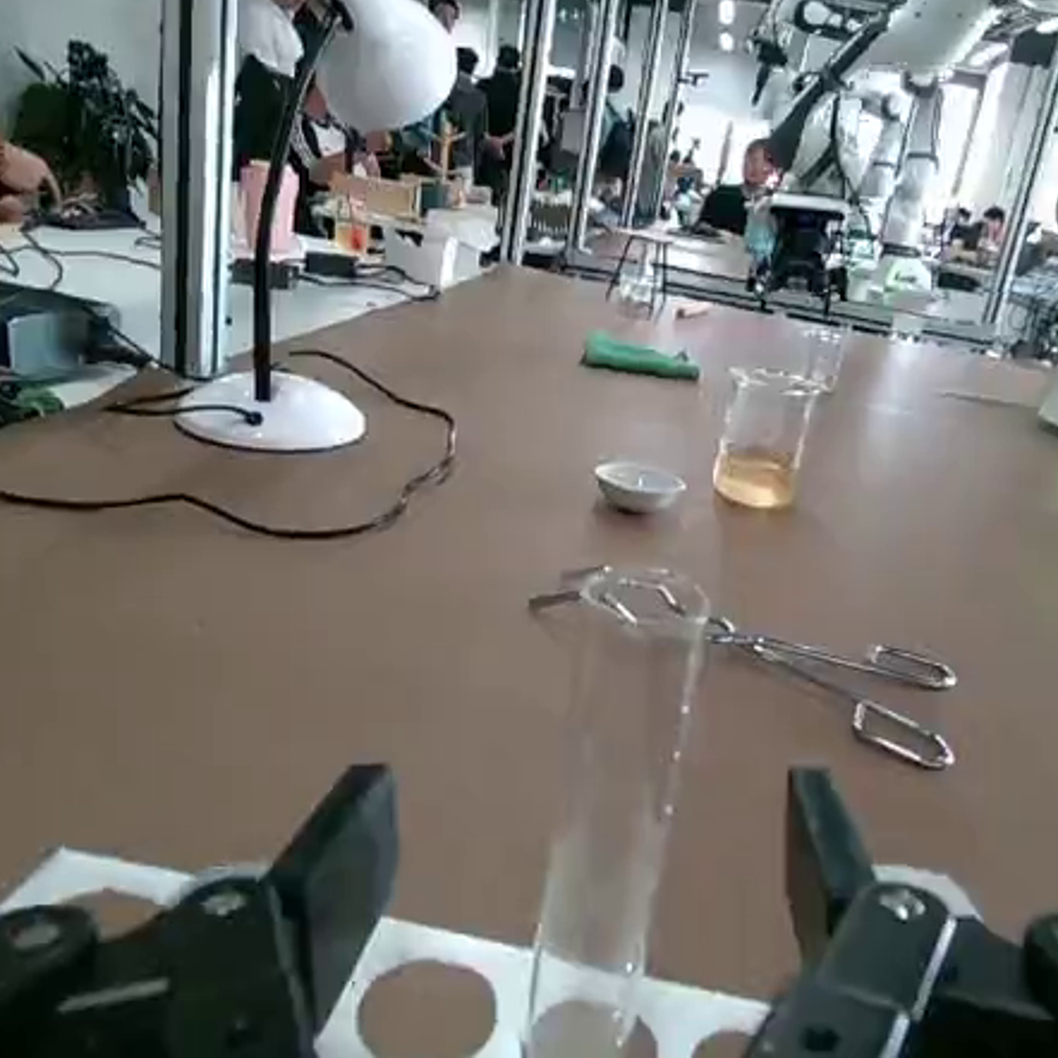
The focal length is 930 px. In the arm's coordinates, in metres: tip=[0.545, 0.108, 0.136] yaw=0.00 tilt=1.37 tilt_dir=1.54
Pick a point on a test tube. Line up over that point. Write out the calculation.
Test tube: at (613, 846)
Going straight down, the gripper lands at: (594, 797)
Gap right in the image ≈ 0.003 m
Gap up in the image ≈ -0.022 m
Image right, in the arm's axes = (cos(yaw), sin(yaw)) = (cos(0.00), sin(0.00)) = (1.000, 0.000)
Image up, in the arm's axes = (-sin(yaw), cos(yaw)) = (0.000, 1.000)
Move = gap right × image right + gap up × image up = 0.003 × (1.000, 0.000) + (-0.022) × (0.000, 1.000) = (0.003, -0.022) m
Goal = tip + move = (0.545, 0.108) + (0.003, -0.022) = (0.548, 0.086) m
Length of the move = √(0.003² + (-0.022)²) = 0.022 m
Already lined up (within 0.02 m)? 0.022 ≥ 0.02, so no
